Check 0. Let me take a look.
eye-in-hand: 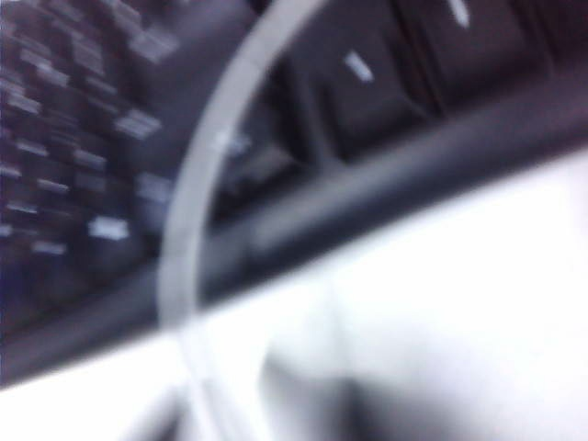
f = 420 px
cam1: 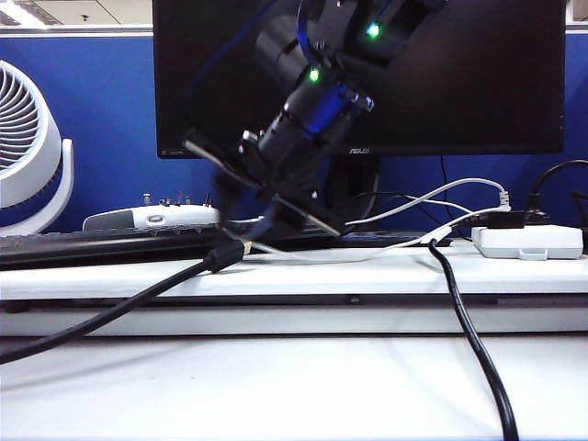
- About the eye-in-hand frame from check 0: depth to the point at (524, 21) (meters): 0.065
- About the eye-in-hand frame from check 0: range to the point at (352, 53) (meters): 0.079
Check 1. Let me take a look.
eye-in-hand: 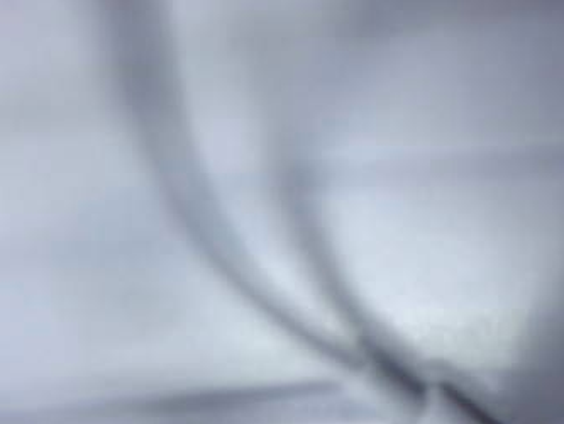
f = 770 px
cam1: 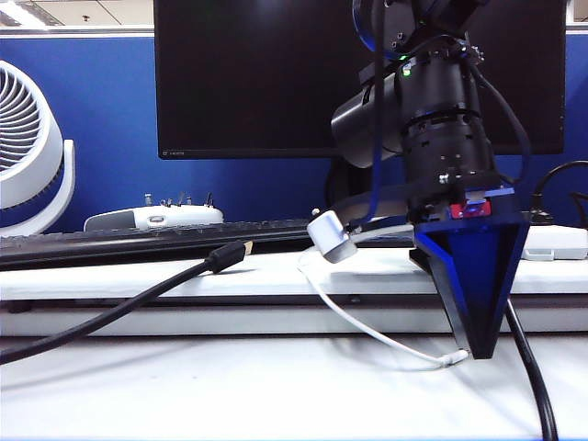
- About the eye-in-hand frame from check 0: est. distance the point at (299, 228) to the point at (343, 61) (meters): 0.034
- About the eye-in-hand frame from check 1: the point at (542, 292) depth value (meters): 0.097
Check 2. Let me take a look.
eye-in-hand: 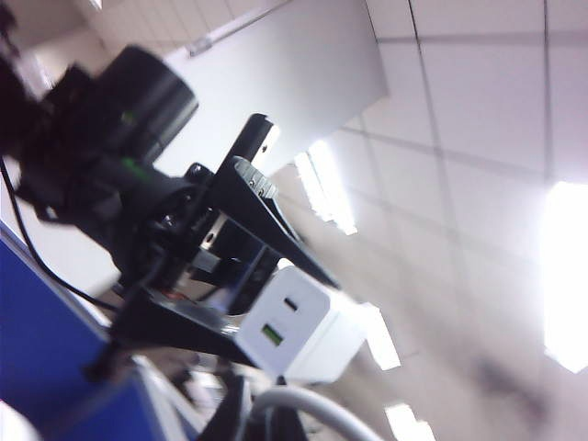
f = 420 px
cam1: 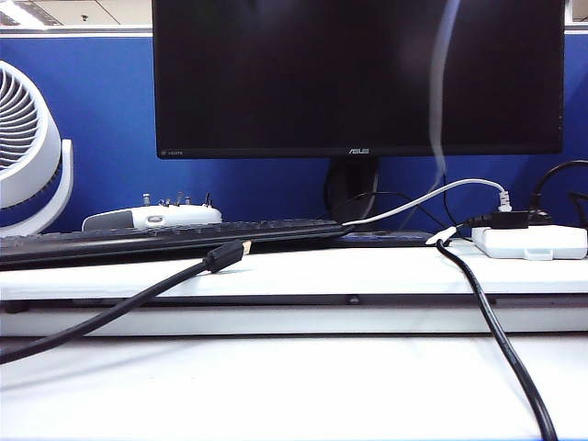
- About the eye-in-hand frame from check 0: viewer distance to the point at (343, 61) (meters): 0.080
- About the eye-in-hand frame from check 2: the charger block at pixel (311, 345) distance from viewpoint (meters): 0.187
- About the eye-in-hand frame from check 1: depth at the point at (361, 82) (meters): 0.089
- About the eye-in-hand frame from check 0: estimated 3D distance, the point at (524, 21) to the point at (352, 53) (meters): 0.029
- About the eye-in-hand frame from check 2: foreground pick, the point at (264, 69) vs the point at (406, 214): point at (264, 69)
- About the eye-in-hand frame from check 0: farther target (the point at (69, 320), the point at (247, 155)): point at (69, 320)
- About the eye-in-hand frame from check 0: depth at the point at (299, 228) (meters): 0.086
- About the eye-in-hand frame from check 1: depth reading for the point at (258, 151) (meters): 0.098
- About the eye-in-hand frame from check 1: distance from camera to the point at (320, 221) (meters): 0.101
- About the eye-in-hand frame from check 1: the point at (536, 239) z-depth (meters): 0.093
